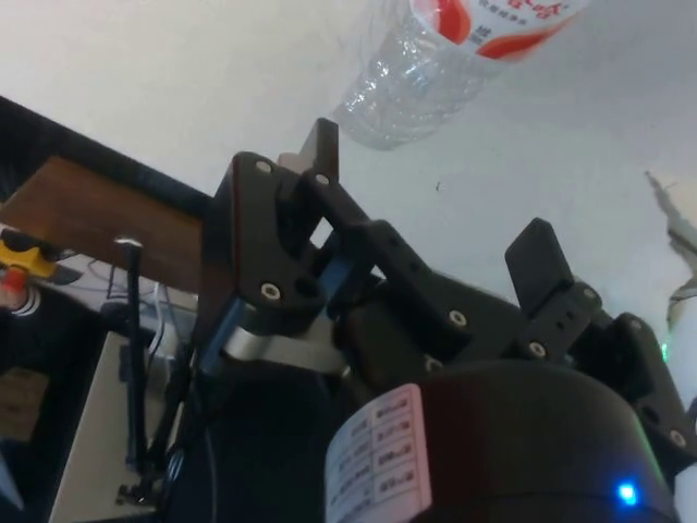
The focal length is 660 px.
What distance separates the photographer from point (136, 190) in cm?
81.6

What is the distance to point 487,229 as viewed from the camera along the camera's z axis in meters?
0.582

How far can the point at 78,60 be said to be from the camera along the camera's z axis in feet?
1.544

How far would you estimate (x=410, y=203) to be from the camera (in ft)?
1.862

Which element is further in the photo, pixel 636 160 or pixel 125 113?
pixel 125 113

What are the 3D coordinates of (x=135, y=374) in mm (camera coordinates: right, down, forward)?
(-320, 151, 992)

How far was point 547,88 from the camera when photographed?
0.384 meters

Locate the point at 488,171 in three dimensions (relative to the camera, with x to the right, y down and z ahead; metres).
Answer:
(0.101, -0.075, 0.488)

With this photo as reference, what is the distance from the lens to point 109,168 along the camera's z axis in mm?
783

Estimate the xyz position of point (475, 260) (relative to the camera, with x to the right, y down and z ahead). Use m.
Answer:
(0.125, -0.012, 0.661)

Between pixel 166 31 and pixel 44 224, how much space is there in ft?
2.325

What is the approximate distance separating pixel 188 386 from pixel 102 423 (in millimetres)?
277

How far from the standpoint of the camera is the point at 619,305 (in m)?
0.655

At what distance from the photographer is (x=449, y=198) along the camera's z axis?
0.542 metres

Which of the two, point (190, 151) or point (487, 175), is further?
point (190, 151)

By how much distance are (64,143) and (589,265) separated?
569 millimetres

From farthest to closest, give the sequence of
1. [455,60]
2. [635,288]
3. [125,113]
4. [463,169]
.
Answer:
[635,288] > [125,113] > [463,169] > [455,60]

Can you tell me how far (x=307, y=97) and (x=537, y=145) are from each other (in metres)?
0.157

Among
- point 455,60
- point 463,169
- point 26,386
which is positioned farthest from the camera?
point 26,386

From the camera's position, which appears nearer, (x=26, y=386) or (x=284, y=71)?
(x=284, y=71)

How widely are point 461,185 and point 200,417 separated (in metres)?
0.730

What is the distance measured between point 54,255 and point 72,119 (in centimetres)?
71.2

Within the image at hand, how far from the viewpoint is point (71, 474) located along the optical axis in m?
1.230
